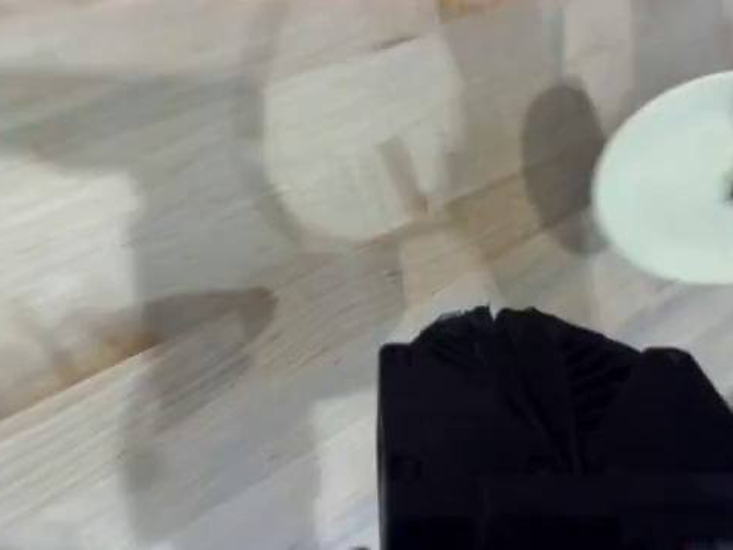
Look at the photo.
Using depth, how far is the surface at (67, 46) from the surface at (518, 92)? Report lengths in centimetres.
23.9

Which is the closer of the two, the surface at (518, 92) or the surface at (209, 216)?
surface at (209, 216)

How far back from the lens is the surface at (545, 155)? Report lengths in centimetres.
35.1

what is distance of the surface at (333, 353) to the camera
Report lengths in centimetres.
30.3

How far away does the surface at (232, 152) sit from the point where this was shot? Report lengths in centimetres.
26.2

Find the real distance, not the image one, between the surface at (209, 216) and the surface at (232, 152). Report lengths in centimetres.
3.2

